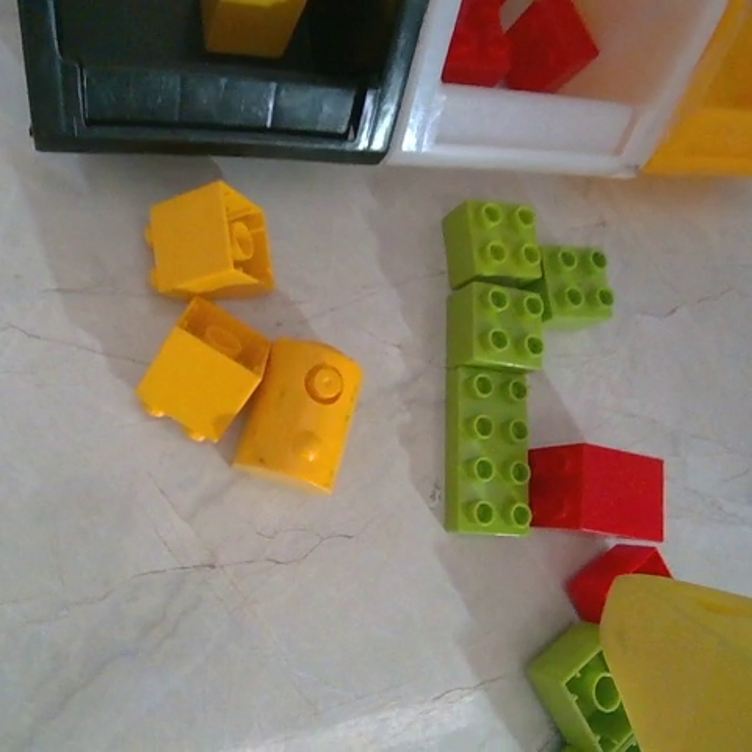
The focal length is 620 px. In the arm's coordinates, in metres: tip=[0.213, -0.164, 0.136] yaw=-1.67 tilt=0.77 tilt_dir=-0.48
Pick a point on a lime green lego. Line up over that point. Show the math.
Lime green lego: pixel (488, 473)
Going straight down, the gripper lands at: (169, 569)
Error right in the image ≈ 0.115 m
Error up in the image ≈ 0.033 m
Image right, in the arm's axes = (cos(yaw), sin(yaw)) = (cos(-1.67), sin(-1.67)) = (-0.099, -0.995)
Image up, in the arm's axes = (-sin(yaw), cos(yaw)) = (0.995, -0.099)
Move = error right × image right + error up × image up = 0.115 × (-0.099, -0.995) + 0.033 × (0.995, -0.099) = (0.021, -0.118) m
Target = tip + move = (0.213, -0.164) + (0.021, -0.118) = (0.234, -0.282) m
Length of the move = √(0.021² + (-0.118)²) = 0.120 m
Lined up to begin with (within 0.02 m)? 0.120 ≥ 0.02, so no
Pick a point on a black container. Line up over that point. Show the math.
Black container: pixel (121, 77)
Going straight down, the gripper lands at: (169, 569)
Error right in the image ≈ -0.027 m
Error up in the image ≈ 0.144 m
Image right, in the arm's axes = (cos(yaw), sin(yaw)) = (cos(-1.67), sin(-1.67)) = (-0.099, -0.995)
Image up, in the arm's axes = (-sin(yaw), cos(yaw)) = (0.995, -0.099)
Move = error right × image right + error up × image up = -0.027 × (-0.099, -0.995) + 0.144 × (0.995, -0.099) = (0.146, 0.013) m
Target = tip + move = (0.213, -0.164) + (0.146, 0.013) = (0.359, -0.151) m
Length of the move = √(0.146² + 0.013²) = 0.147 m
Lined up to begin with (within 0.02 m)? 0.147 ≥ 0.02, so no
